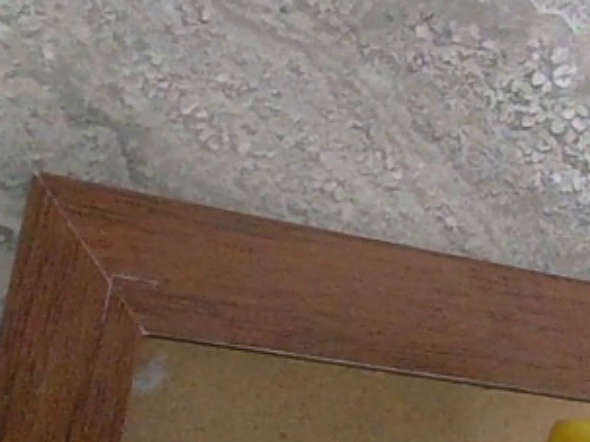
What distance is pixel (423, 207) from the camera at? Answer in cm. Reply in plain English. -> The camera is 11.2 cm from pixel (423, 207).
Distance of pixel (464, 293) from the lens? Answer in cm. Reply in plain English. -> Maybe 9.3 cm.
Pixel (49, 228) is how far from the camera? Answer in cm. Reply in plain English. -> About 8.1 cm from the camera.
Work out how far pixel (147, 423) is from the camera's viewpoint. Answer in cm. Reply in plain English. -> 9.1 cm, roughly.
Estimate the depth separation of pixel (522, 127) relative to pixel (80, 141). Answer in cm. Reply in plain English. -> Pixel (522, 127) sits 2.2 cm further back.
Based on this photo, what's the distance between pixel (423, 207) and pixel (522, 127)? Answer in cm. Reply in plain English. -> About 2.1 cm.
